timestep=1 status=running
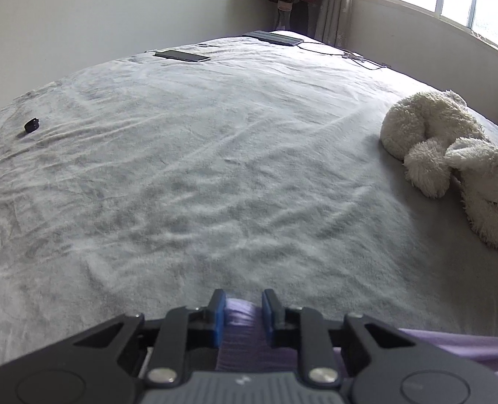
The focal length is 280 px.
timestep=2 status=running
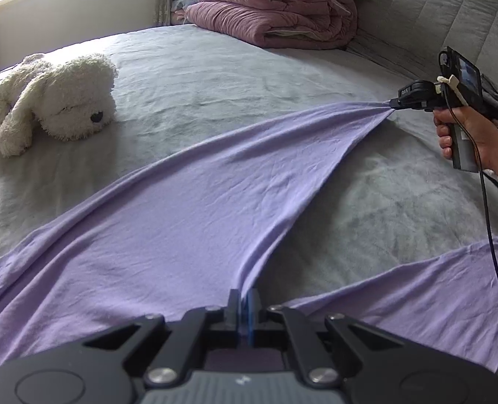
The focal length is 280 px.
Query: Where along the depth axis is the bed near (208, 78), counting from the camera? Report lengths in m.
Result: 0.524 m
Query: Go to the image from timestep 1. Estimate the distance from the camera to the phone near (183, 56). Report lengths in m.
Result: 0.717 m
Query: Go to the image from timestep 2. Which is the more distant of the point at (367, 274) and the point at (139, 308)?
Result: the point at (367, 274)
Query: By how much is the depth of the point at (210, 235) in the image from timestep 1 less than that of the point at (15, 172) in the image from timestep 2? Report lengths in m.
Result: 0.050 m
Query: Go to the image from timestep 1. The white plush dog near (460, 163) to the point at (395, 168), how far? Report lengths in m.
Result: 0.098 m
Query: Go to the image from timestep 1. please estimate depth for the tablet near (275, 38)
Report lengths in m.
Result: 1.112 m
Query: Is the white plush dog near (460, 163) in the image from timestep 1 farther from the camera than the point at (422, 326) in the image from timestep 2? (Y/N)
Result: Y
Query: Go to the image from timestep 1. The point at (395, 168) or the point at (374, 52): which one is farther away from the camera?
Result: the point at (374, 52)
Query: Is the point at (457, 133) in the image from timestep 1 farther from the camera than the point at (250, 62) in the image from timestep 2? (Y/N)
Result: N
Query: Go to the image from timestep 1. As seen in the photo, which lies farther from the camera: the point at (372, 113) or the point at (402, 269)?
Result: the point at (372, 113)
